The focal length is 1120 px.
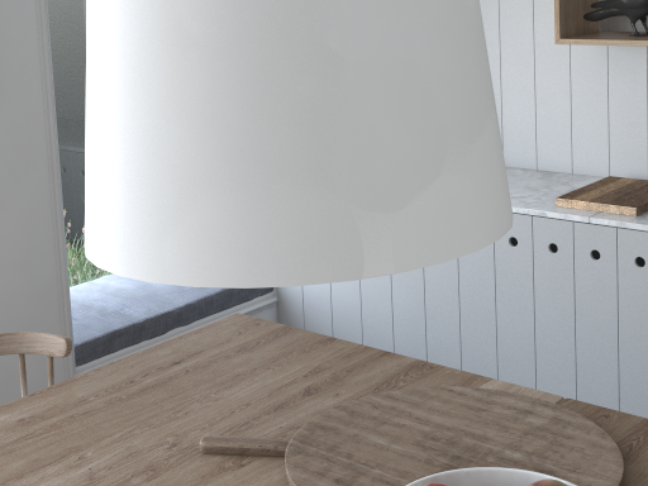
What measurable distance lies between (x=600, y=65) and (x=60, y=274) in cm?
211

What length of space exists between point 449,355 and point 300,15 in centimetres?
338

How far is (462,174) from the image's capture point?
1.04m

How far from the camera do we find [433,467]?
6.70 feet

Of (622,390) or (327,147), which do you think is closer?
(327,147)

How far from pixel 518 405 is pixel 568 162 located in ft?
7.39

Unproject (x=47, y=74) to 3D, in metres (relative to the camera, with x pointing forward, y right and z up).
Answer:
(3.70, -0.93, 0.57)

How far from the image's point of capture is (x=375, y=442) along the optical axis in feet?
7.04

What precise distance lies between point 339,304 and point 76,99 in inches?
53.8

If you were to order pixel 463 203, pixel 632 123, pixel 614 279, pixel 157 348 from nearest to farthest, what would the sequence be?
pixel 463 203 → pixel 157 348 → pixel 614 279 → pixel 632 123

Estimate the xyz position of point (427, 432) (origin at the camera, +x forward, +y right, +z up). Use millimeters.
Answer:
(2179, 193, -350)

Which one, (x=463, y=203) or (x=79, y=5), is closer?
(x=463, y=203)

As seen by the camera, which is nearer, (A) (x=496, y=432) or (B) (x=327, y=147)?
(B) (x=327, y=147)

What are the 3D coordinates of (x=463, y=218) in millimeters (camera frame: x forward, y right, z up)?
(1043, 129, 24)

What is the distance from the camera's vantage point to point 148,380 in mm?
2529

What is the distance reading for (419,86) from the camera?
3.28 feet

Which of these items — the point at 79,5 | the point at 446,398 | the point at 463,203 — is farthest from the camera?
the point at 79,5

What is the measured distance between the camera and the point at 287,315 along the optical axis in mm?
4750

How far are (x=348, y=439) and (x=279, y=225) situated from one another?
4.08 ft

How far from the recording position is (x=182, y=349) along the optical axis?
106 inches

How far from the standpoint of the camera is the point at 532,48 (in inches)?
171

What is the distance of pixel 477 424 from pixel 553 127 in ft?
7.82

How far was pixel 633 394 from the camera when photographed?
3.78 metres
